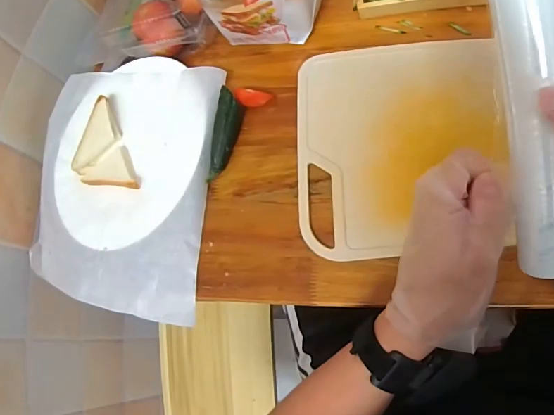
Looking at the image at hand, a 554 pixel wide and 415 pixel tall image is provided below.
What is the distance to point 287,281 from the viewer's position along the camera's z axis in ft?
1.453

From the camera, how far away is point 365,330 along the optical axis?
321 mm

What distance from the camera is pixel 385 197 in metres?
0.421

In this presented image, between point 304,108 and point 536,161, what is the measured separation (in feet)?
0.948

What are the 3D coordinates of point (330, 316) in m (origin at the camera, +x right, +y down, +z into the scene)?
(0.070, 0.146, 0.570)

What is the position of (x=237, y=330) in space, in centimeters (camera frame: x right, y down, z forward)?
(-7.6, 21.6, 75.6)

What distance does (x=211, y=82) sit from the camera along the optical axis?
1.657 ft

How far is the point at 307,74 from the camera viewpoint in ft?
1.597

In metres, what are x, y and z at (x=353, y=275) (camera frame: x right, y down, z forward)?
(0.075, 0.067, 0.420)

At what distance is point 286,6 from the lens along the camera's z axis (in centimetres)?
45.5

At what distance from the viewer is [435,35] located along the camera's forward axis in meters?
0.451

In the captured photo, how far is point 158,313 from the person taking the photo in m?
0.486

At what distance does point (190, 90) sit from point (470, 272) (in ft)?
1.300

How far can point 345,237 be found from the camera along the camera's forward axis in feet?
1.408

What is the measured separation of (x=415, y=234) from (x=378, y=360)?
99mm

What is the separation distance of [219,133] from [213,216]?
0.093m
